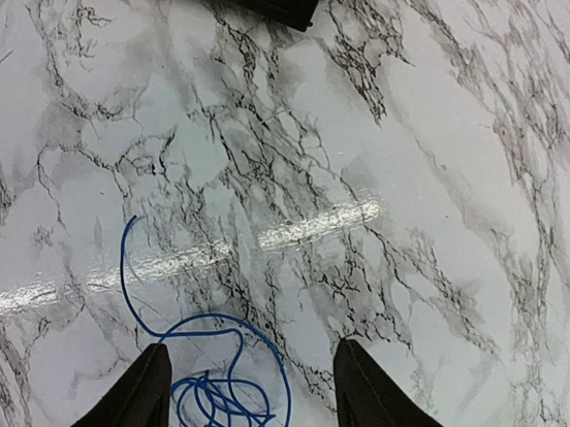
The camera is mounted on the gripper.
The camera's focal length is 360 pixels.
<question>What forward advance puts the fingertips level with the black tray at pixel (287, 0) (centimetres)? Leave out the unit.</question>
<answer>16.2</answer>
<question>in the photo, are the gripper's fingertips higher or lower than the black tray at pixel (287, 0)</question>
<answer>lower</answer>
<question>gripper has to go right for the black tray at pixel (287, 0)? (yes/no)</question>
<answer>yes</answer>
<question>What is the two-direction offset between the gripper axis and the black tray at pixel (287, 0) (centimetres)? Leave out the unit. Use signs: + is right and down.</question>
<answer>(2.2, -10.0)</answer>
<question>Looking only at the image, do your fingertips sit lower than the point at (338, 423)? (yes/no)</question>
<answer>no</answer>
